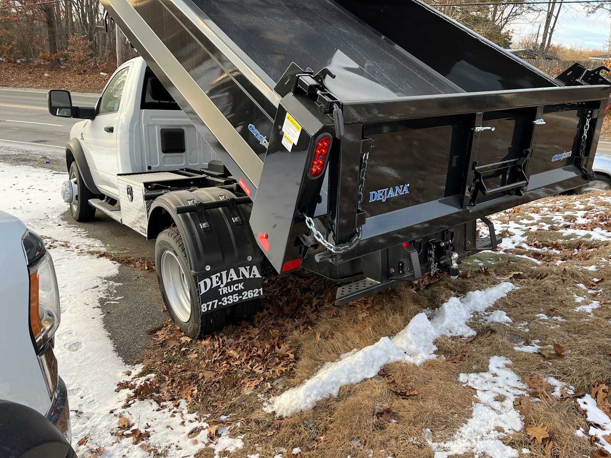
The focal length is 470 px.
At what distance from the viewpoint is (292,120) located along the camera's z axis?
7.91ft

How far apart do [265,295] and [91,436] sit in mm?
2052

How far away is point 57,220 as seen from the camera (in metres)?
7.09

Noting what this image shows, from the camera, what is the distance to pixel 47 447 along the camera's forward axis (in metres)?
1.41

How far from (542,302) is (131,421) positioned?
326 centimetres

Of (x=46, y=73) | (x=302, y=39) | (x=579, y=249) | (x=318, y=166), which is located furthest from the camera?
(x=46, y=73)

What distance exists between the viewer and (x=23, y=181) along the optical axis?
898 centimetres

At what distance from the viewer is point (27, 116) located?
1811cm

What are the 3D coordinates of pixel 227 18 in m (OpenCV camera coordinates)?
(-0.62, -1.67, 3.72)

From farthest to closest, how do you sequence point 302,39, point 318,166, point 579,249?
point 579,249 > point 302,39 > point 318,166

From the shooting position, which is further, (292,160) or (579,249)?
(579,249)

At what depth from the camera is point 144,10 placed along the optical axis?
397 cm

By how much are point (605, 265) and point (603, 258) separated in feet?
0.76

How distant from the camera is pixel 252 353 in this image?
3.61m

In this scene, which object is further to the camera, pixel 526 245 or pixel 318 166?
pixel 526 245

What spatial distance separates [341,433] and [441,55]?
3522 mm

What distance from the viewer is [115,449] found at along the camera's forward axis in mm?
2705

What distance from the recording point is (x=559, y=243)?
211 inches

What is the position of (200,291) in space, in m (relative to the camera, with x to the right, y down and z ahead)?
(-0.78, 0.46, 3.45)

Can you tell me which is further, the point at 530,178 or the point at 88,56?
the point at 88,56

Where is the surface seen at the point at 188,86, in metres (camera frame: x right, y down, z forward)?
(-0.88, -1.07, 3.51)

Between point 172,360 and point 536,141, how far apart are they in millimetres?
3266

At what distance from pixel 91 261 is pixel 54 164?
6381mm
